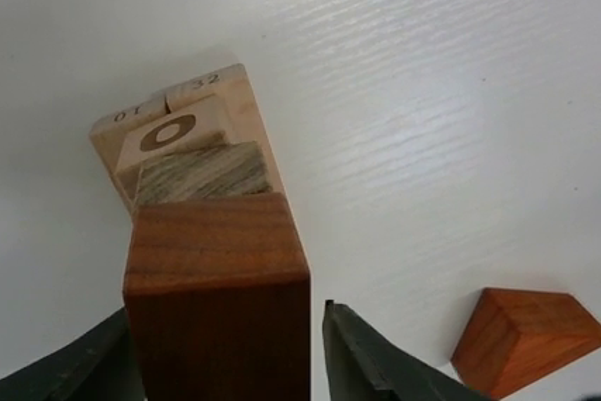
The approach-axis offset between the TCP and the reddish-brown block @ (522, 335) is 2.2 cm.
To grasp the reddish-brown block @ (522, 335), the jaws have to slide right.
